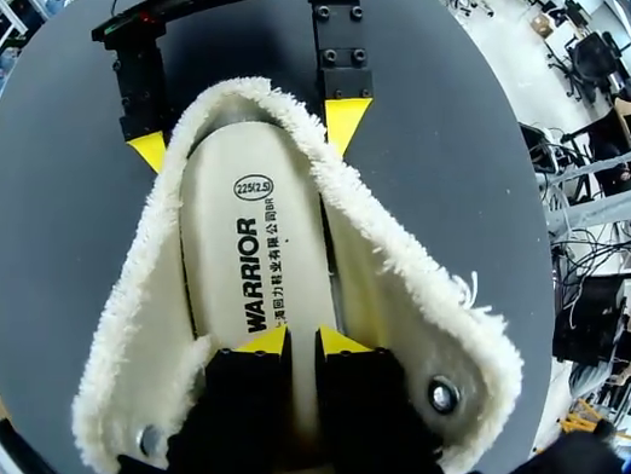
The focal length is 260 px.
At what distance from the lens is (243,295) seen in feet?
0.333

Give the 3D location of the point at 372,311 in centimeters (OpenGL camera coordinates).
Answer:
(2.0, -2.5, -8.4)

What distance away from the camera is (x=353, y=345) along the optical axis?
0.084 m

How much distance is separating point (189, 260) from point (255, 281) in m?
0.029

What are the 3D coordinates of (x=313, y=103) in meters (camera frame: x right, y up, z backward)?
(0.000, 0.081, -0.140)

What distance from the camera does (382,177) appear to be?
14.0 cm

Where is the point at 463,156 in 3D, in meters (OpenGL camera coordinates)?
(0.103, 0.055, -0.150)

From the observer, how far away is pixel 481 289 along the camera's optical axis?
0.466ft

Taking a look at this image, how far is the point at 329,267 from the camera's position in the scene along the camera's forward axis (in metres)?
0.107

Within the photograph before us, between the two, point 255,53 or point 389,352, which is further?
point 255,53

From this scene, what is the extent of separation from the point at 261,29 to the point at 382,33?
0.320 feet

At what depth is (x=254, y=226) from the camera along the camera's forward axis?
0.343ft

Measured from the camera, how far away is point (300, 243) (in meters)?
0.107

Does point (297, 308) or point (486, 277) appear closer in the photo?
point (297, 308)

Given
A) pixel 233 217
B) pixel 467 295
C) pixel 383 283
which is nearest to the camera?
pixel 383 283

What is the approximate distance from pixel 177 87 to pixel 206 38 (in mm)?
54

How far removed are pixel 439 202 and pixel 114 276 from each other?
0.665 feet

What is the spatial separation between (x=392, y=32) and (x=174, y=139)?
197 mm

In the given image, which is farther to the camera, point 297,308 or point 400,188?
point 400,188

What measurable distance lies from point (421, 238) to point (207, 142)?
12.4 centimetres

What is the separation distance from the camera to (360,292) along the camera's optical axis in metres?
0.089

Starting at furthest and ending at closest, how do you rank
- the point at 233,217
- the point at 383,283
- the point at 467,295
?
1. the point at 467,295
2. the point at 233,217
3. the point at 383,283

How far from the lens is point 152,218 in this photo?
0.230 ft
